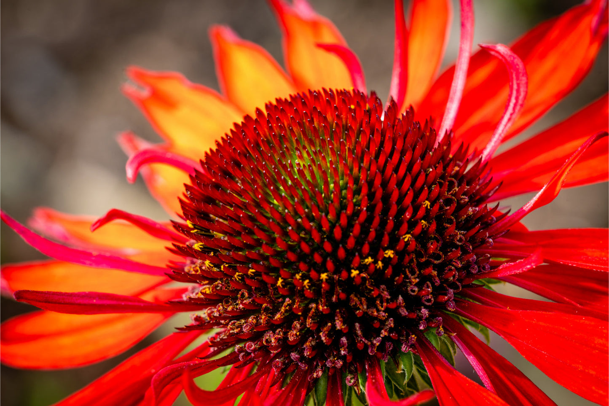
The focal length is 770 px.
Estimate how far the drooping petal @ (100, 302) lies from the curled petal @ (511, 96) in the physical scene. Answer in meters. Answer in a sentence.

A string stretched from the curled petal @ (511, 96) to the drooping petal @ (100, 302) would measure 0.045 meters.

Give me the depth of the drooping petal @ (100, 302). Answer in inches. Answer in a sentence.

The camera is separated from the drooping petal @ (100, 302) by 2.9 inches.

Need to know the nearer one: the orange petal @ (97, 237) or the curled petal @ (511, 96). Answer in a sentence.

Looking at the orange petal @ (97, 237) and the curled petal @ (511, 96), what sits nearer the lens is the curled petal.

